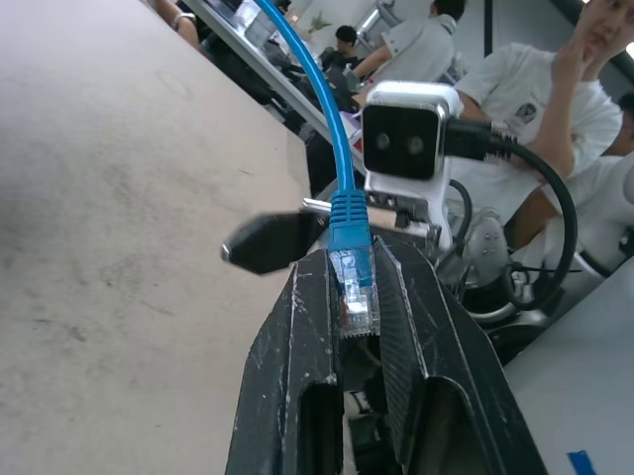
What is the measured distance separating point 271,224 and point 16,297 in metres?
0.118

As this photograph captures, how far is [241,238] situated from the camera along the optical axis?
159 mm

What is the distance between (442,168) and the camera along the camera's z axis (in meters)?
0.196

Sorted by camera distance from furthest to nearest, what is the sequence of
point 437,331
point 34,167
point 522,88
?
1. point 522,88
2. point 34,167
3. point 437,331

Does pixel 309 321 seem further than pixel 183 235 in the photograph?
No

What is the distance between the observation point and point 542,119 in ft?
3.084

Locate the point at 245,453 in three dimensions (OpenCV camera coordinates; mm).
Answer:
(-10, 31, 55)

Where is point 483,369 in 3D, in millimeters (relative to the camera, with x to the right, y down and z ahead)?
(26, 20, 61)

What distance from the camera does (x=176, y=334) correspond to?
0.733 feet

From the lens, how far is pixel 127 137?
12.59 inches

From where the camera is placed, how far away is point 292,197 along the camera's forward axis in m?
0.518

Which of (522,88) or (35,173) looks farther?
(522,88)

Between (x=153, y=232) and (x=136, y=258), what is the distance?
0.032m

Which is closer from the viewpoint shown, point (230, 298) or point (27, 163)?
point (27, 163)

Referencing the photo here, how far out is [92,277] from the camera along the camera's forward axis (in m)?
0.208

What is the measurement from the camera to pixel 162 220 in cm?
28.3

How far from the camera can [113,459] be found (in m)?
0.156

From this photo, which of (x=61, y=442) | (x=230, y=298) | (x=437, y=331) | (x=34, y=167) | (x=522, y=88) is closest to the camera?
(x=437, y=331)

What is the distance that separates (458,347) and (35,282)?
0.197 m

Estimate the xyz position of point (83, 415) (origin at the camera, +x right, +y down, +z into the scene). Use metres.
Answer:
(-0.096, 0.073, 0.159)

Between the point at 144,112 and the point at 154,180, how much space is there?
0.330 ft

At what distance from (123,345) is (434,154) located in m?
0.181

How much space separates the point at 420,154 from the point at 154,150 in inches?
9.56
